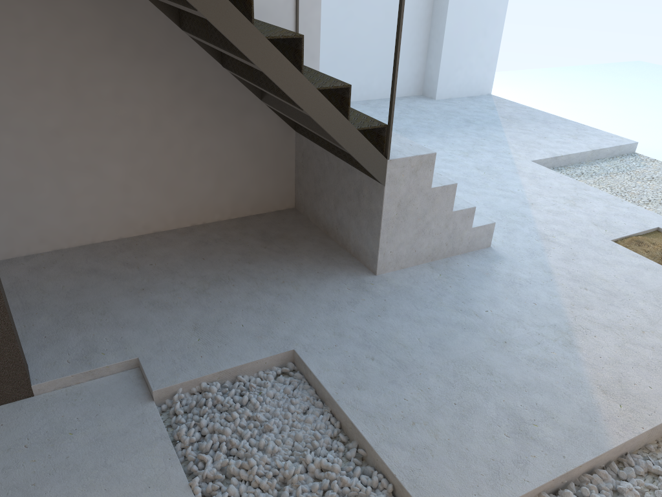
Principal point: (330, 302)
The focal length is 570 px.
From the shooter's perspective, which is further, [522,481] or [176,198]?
[176,198]

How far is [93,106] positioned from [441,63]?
5185 mm

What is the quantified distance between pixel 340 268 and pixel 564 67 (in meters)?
13.3

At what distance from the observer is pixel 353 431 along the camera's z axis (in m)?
2.46

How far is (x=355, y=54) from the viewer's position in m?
6.94

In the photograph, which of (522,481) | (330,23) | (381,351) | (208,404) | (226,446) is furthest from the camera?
(330,23)

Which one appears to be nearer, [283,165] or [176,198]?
[176,198]

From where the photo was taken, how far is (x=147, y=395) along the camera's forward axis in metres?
2.62

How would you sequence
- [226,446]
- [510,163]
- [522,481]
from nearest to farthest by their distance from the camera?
[522,481], [226,446], [510,163]

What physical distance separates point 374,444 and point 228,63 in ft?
8.01

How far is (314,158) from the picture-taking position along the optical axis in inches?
153

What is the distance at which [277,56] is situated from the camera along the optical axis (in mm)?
2547

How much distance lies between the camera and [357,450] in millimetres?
2404

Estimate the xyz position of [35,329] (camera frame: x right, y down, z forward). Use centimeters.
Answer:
(-151, 14, 291)

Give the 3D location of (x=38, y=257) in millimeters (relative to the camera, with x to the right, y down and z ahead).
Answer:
(-1815, -281, 3542)

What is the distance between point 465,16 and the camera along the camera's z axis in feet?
23.3

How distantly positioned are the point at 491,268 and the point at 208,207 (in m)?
1.97

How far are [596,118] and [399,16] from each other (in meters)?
8.71

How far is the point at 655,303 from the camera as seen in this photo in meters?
3.37

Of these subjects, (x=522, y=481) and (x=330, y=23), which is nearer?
(x=522, y=481)

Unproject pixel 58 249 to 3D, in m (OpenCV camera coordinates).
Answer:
(-1.74, -0.34, 3.64)

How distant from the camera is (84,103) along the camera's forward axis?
3.30m

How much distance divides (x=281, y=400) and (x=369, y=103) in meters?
5.43
